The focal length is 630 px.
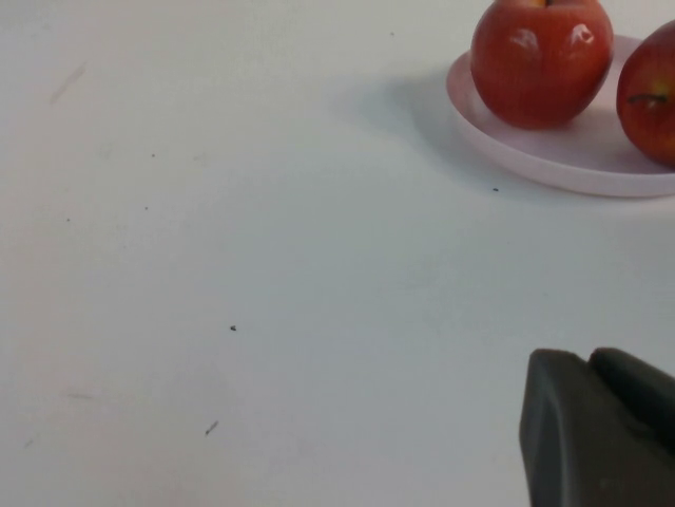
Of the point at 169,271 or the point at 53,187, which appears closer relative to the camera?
the point at 169,271

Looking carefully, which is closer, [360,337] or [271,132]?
[360,337]

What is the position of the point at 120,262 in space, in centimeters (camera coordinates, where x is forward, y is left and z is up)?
(31.9, 10.6, 0.0)

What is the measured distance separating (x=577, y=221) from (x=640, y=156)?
2.93 inches

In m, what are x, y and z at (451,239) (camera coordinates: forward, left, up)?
(0.323, -0.060, 0.012)

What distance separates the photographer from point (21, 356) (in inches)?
10.86

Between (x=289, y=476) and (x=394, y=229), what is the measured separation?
0.479 ft

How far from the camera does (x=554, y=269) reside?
0.994 feet

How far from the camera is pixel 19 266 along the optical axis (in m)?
0.320

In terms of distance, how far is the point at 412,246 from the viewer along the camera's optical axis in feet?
1.048

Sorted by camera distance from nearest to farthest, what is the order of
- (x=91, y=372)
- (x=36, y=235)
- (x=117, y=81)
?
(x=91, y=372) → (x=36, y=235) → (x=117, y=81)

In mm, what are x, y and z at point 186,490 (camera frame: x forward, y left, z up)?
(226, 52, -81)

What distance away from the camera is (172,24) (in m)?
0.547

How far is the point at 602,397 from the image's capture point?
9.3 centimetres

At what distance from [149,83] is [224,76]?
54mm

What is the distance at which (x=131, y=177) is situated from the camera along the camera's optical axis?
0.375m

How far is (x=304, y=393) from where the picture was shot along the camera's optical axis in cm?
25.5

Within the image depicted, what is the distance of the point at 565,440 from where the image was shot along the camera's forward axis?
0.082m

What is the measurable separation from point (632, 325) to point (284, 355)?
149 mm

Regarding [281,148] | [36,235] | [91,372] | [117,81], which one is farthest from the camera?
[117,81]

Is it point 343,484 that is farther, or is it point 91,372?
point 91,372

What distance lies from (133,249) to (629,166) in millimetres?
275
